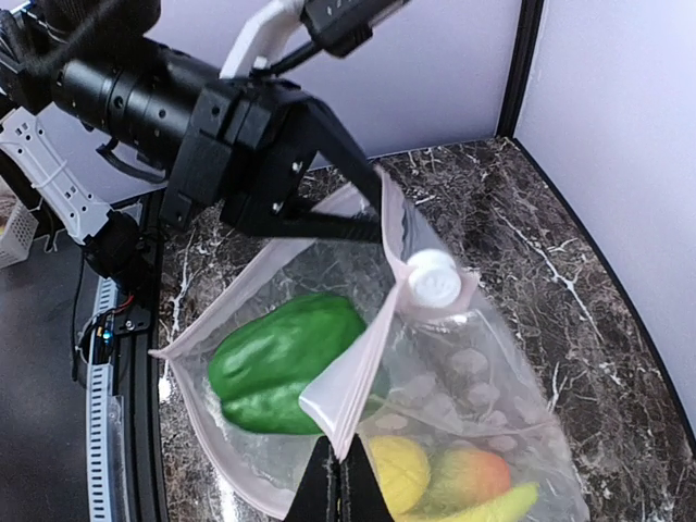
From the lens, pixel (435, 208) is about 59.5 centimetres away.
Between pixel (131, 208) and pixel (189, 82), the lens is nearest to pixel (189, 82).
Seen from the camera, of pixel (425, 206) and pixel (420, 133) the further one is pixel (420, 133).
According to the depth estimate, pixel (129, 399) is 43.9 centimetres from the camera.
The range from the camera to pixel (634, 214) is 44.5 centimetres.
